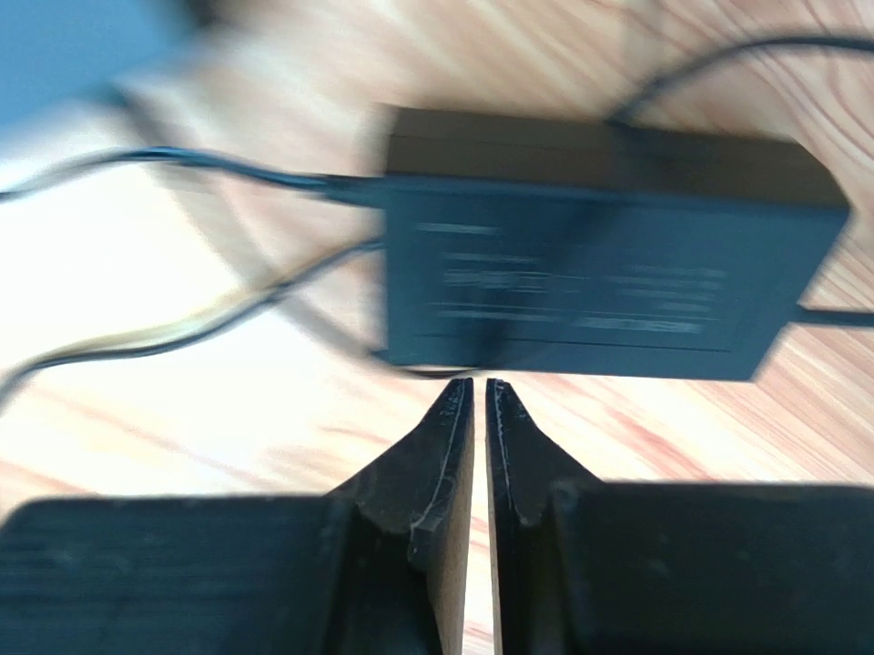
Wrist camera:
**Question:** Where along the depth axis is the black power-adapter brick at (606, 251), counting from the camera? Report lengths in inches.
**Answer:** approximately 5.1in

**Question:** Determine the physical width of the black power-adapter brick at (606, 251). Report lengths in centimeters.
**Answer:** approximately 6.2cm

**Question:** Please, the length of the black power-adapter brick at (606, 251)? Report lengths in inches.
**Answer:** approximately 3.9in

